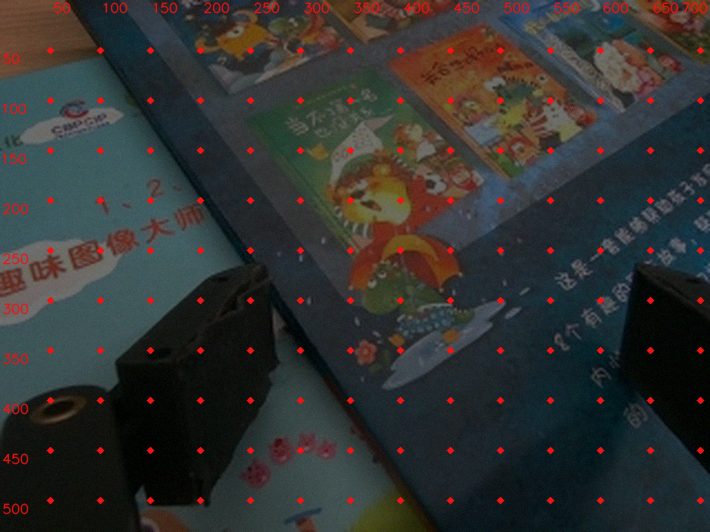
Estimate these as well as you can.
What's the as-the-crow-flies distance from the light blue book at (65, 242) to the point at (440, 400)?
9.2 centimeters
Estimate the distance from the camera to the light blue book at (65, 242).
11.6 centimeters
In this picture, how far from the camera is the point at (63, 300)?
10.9 centimeters
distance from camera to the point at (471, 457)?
8.1 centimeters
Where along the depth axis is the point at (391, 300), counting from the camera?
9.4 centimeters
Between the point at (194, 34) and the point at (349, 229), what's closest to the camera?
The point at (349, 229)
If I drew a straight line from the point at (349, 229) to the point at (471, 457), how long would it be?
5.0 centimeters
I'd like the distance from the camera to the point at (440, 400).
8.5 centimeters
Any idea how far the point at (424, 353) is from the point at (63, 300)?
7.9 centimeters
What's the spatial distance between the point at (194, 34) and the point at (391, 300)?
9.7 centimeters
